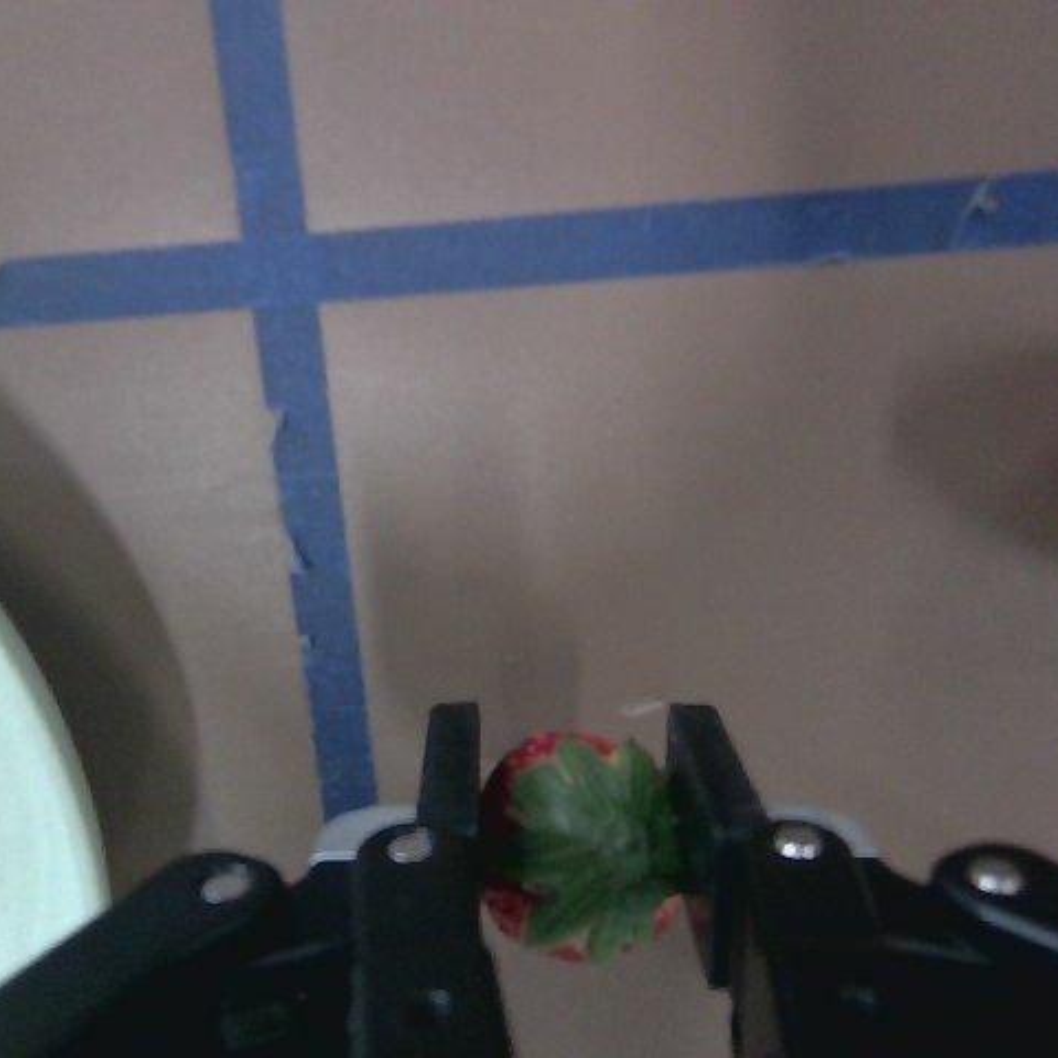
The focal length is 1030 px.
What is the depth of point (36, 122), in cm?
18.0
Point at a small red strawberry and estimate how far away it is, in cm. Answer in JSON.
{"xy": [574, 849], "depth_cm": 13.4}
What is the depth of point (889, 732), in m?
0.20
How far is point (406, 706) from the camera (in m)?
0.21
